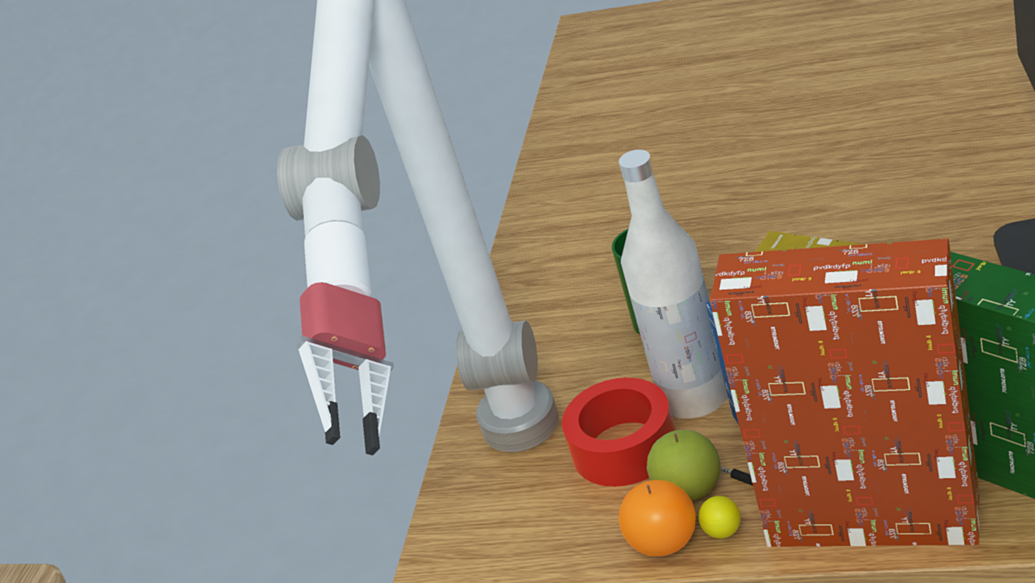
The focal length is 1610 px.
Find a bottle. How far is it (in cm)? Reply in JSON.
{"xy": [669, 297], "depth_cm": 157.8}
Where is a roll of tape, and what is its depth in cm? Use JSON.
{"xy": [609, 413], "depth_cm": 168.2}
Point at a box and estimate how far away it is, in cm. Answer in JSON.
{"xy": [851, 393], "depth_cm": 136.2}
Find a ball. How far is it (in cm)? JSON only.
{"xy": [719, 517], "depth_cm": 150.3}
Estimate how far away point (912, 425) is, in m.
1.370
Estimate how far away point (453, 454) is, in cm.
172.2
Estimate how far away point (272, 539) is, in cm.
307.6
